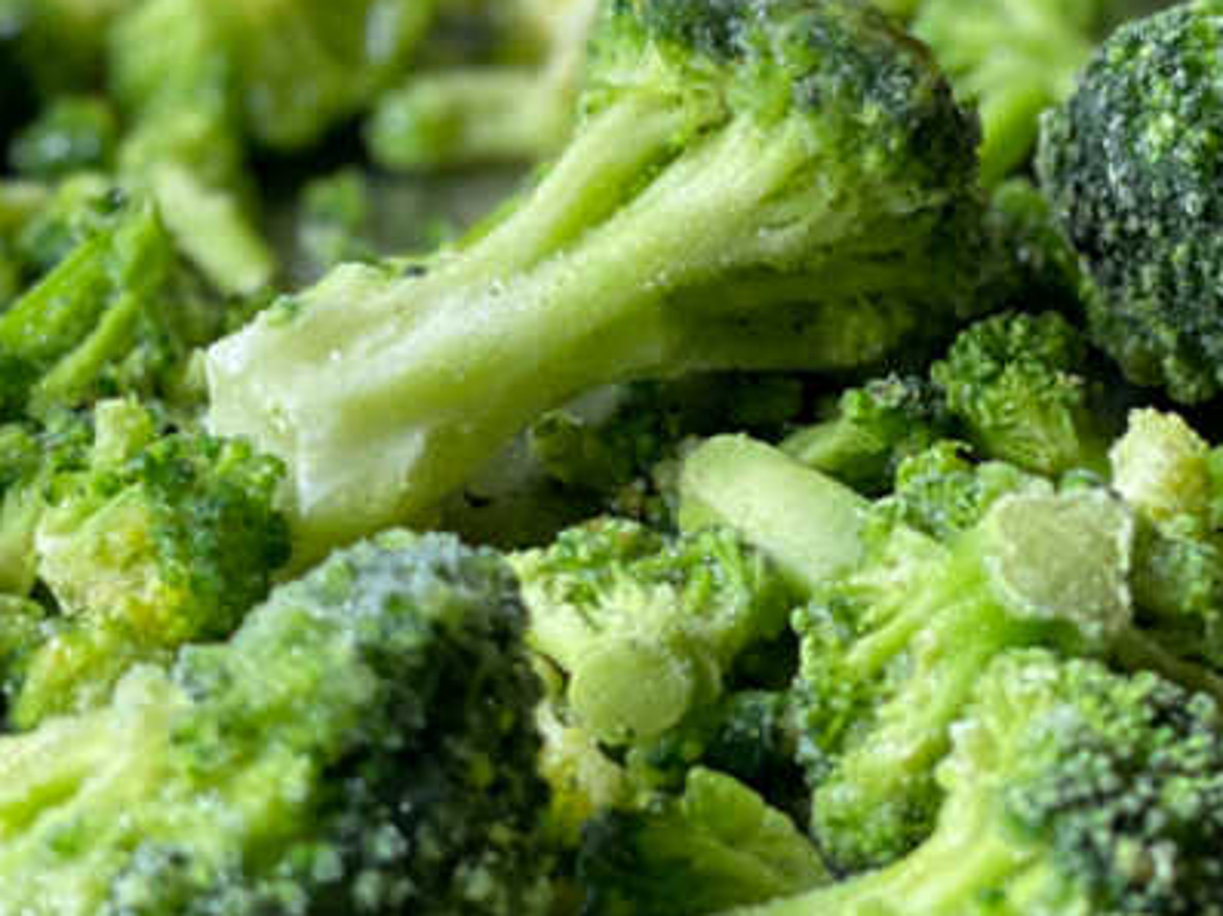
more distant of the light green broccoli stem at pixel (499,321) / the broccoli floret at pixel (158,877)	The light green broccoli stem.
